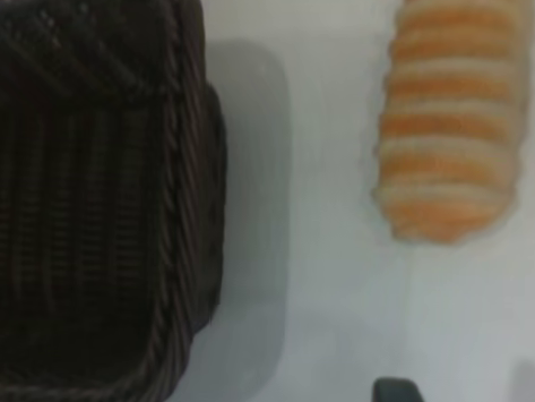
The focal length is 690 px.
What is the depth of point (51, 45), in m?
0.343
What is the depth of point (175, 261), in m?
0.268
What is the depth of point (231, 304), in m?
0.356
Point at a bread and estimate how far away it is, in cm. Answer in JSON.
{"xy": [452, 125], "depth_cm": 29.0}
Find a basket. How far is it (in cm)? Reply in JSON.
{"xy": [72, 134], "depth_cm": 39.4}
